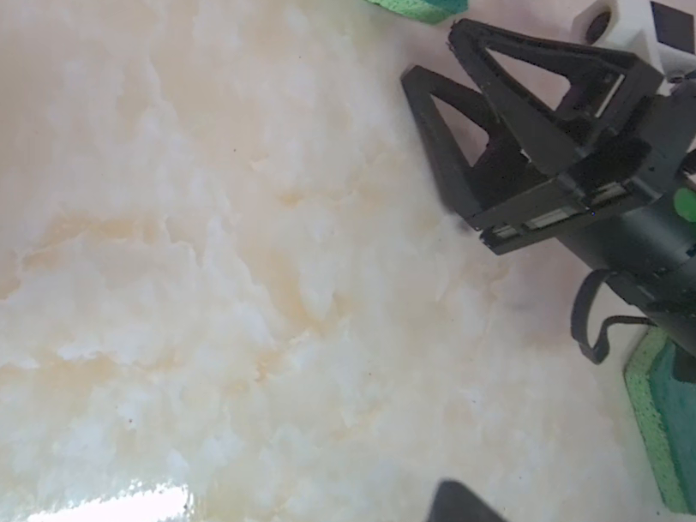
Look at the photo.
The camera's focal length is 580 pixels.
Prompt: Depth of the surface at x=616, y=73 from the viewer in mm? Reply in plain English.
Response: The range from the camera to the surface at x=616, y=73 is 318 millimetres.

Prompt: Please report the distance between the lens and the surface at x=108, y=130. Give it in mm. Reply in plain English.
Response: From the viewpoint of this photo, the surface at x=108, y=130 is 208 millimetres away.

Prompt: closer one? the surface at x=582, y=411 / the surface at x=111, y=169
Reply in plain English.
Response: Comparing the surface at x=582, y=411 and the surface at x=111, y=169, the smaller distance from the camera belongs to the surface at x=111, y=169.

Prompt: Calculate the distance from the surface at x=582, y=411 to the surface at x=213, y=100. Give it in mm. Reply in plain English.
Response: The surface at x=582, y=411 and the surface at x=213, y=100 sit about 350 millimetres from each other.

